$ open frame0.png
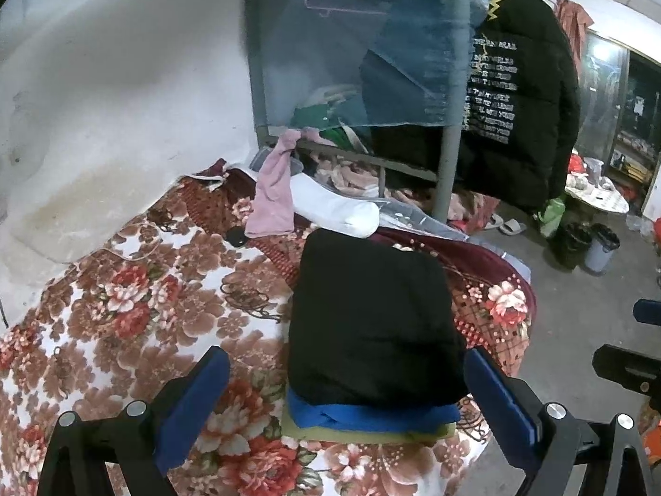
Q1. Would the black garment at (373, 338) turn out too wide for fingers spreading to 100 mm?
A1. Yes

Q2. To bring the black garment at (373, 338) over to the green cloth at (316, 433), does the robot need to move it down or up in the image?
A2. down

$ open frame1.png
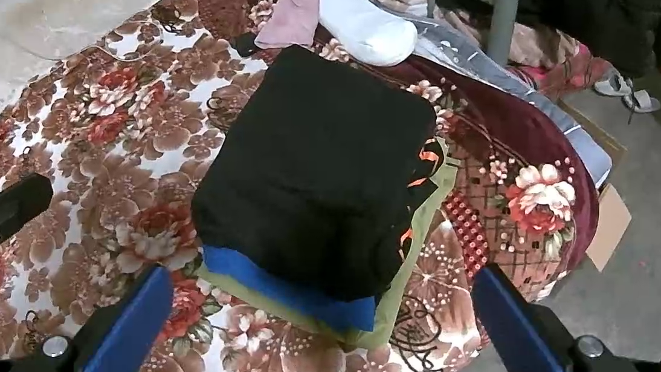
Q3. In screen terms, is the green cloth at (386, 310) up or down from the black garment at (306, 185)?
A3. down

